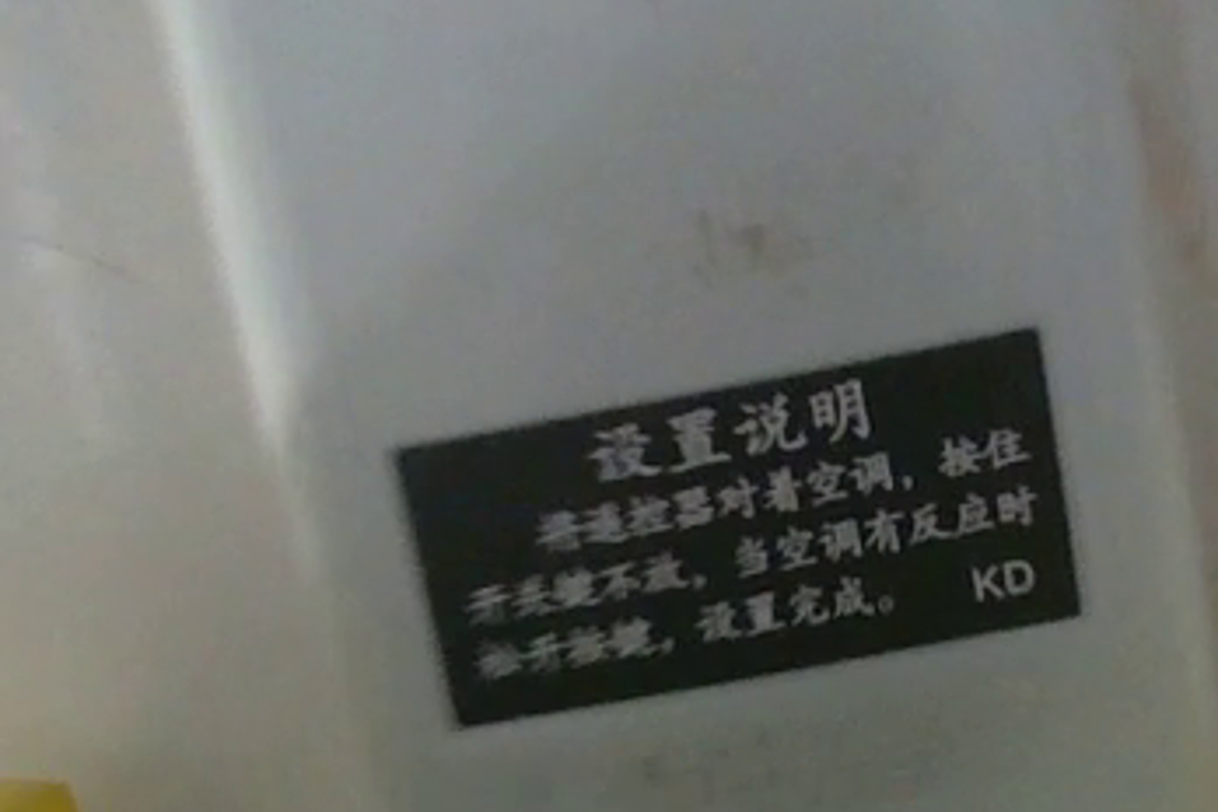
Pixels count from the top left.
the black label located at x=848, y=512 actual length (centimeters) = 3.6
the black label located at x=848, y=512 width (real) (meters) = 0.017
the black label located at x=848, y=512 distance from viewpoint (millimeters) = 78
